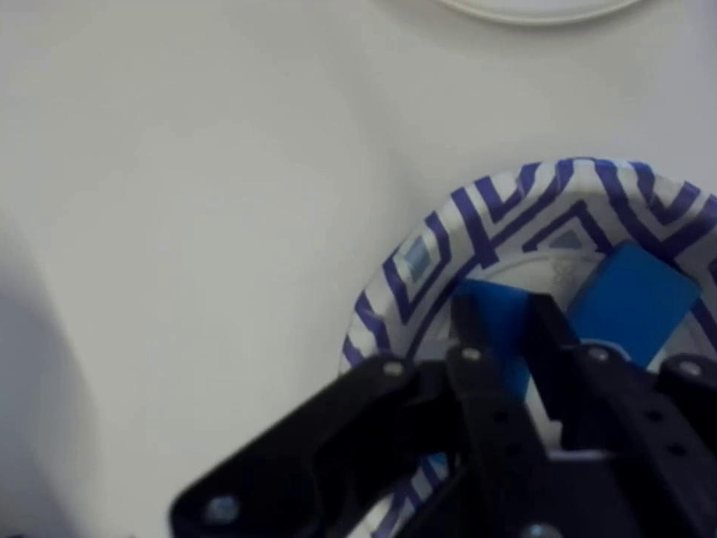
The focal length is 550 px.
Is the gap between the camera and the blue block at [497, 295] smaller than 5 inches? no
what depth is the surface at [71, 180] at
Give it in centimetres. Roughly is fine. 23 centimetres
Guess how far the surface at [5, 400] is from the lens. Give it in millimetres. 233 millimetres
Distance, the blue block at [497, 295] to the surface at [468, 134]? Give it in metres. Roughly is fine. 0.08 metres
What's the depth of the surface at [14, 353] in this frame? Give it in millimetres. 234 millimetres
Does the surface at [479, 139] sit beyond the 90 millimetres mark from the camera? yes
